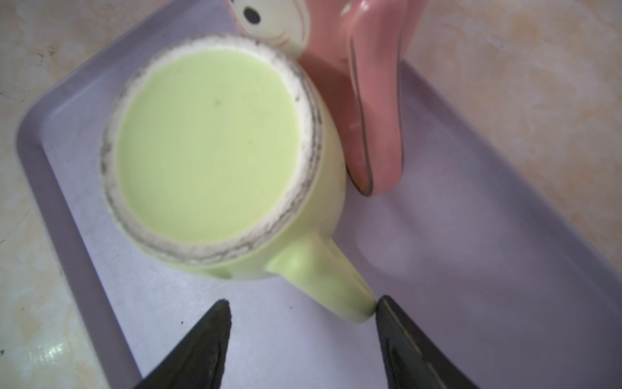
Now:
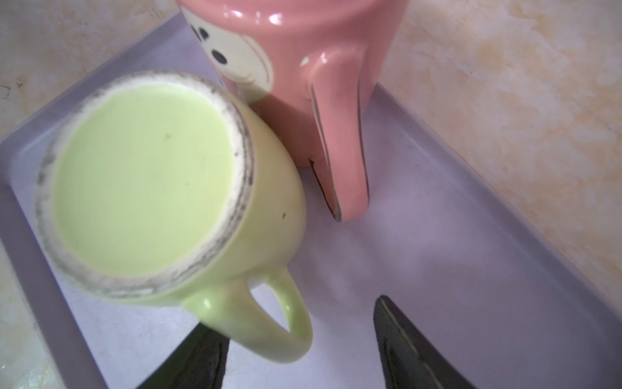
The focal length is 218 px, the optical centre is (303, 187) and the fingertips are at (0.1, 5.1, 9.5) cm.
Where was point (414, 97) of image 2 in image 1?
[437, 72]
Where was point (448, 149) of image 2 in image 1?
[470, 126]
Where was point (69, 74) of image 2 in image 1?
[95, 42]
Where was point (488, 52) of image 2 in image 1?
[523, 25]
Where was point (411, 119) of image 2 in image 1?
[434, 95]
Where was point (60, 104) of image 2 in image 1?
[87, 70]
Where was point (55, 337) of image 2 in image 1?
[78, 285]
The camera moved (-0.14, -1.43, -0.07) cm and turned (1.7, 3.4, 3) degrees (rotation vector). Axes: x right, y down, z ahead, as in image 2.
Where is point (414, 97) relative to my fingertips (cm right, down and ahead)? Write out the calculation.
In image 1: (437, 72)
Lens distortion: small
Corrected for the turn = (437, 72) rotated by (-1.7, -3.4, -3) degrees = (412, 78)
Shift in y = 78 - 97 = -19 px
Pixels from centre = 78 - 187 = -109 px
Depth = (focal length * move down - pixels from centre * move ahead) / shift = (218 * (-1.43) - (-109) * (-0.07)) / (-19) = (-311.74 - 7.63) / (-19) = -319.37 / (-19) = 16.8 cm
Right of the camera: about 8.6 cm
Down from the camera: about -6.4 cm
Offset = (right, down, depth) - fingertips = (8.6, -6.4, 16.8) - (0.1, 5.1, 9.5) = (8.5, -11.5, 7.3) cm
Between the fingers? no
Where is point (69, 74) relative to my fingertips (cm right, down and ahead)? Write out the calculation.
In image 1: (95, 42)
Lens distortion: small, but non-square pixels can throw off triangulation
Estimated depth: about 19.0 cm
Right of the camera: about -20.5 cm
Down from the camera: about -9.2 cm
Offset = (right, down, depth) - fingertips = (-20.5, -9.2, 19.0) - (0.1, 5.1, 9.5) = (-20.6, -14.3, 9.5) cm
Between the fingers? no
